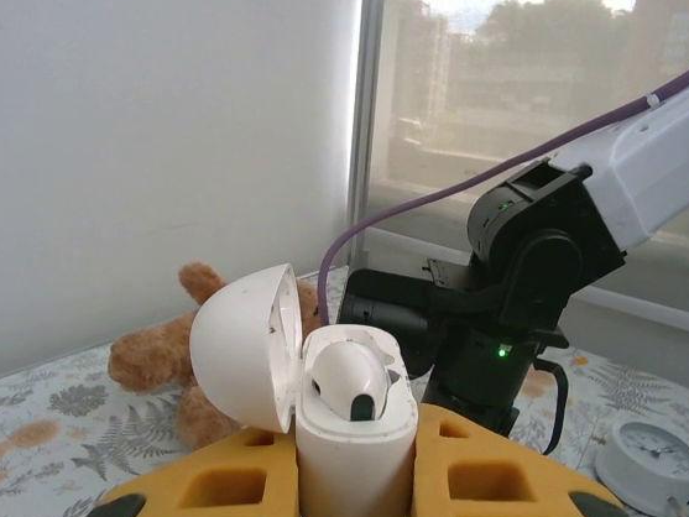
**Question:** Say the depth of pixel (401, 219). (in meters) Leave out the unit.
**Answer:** 1.028

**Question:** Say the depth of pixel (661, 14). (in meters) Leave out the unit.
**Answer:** 0.665

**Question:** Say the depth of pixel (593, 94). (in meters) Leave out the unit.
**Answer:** 0.739

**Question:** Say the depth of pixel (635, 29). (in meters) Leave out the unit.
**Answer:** 0.686

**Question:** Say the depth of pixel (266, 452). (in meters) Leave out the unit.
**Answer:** 0.075

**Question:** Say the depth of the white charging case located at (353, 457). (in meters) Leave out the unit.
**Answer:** 0.073

